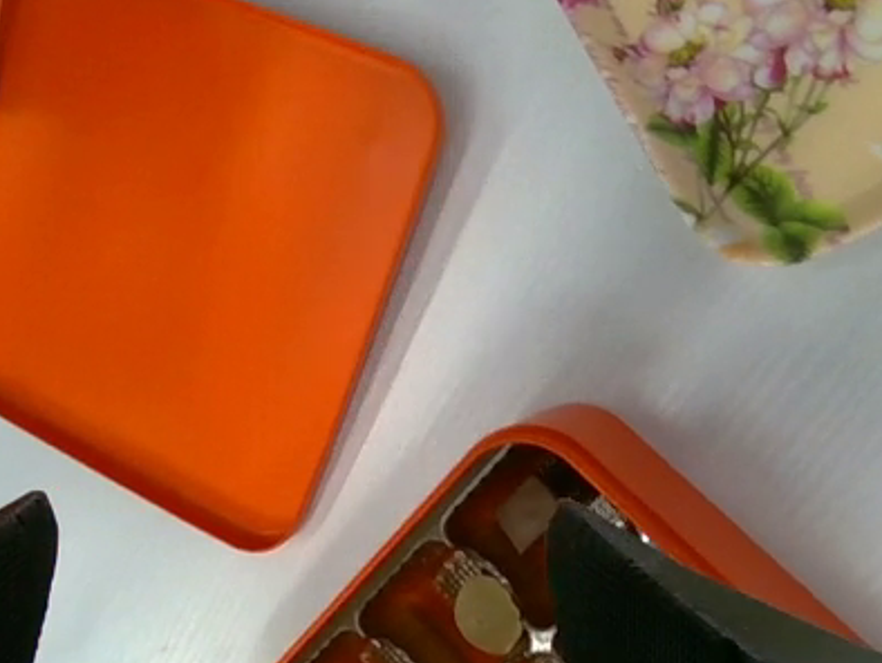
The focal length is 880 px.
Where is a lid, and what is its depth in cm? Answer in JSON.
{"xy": [189, 180], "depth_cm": 32.2}
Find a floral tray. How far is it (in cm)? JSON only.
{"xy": [807, 39], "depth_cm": 23.1}
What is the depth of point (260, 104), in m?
0.303
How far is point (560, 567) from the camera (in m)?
0.142
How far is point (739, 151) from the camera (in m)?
0.243
